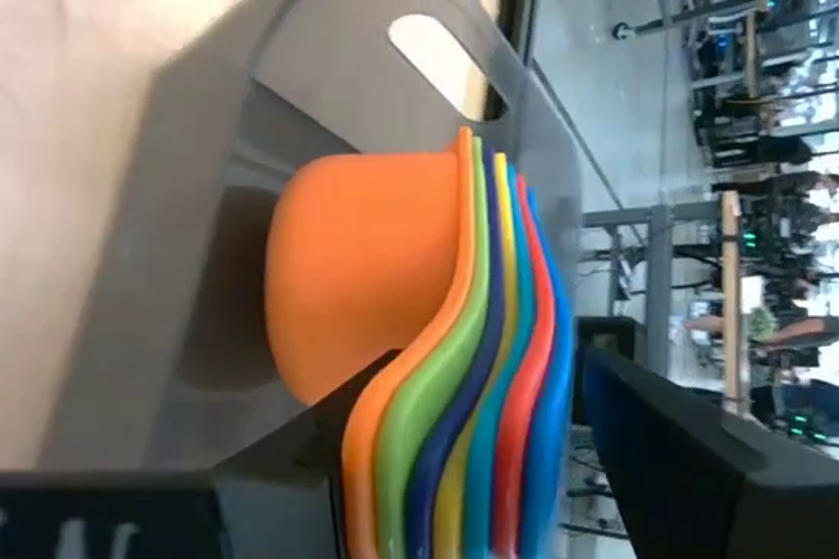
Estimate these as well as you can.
### Which is nearer to bumping into the bottom border of the picture: the measuring cups at [369, 250] or the outermost blue handle at [561, 390]?
the outermost blue handle

### Would rotating the camera to the left push the outermost blue handle at [561, 390] further from the centre of view?
yes

### Which side, right or left, should the arm veer to deliberately nudge the outermost blue handle at [561, 390]?
right

### If you read the image row by row starting at the top edge, which of the measuring cups at [369, 250] or the outermost blue handle at [561, 390] comes up first?
the measuring cups

